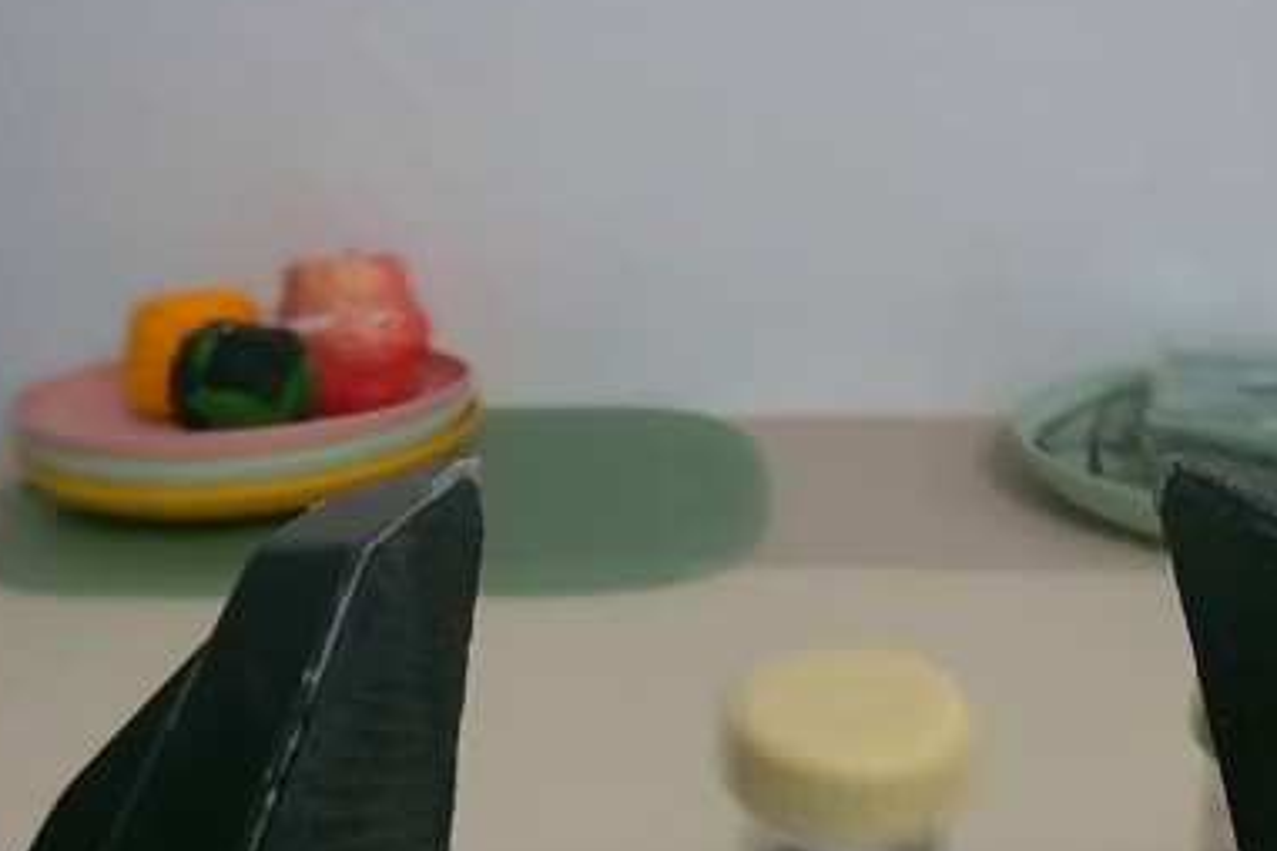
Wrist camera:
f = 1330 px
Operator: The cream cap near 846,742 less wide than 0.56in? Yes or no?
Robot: no
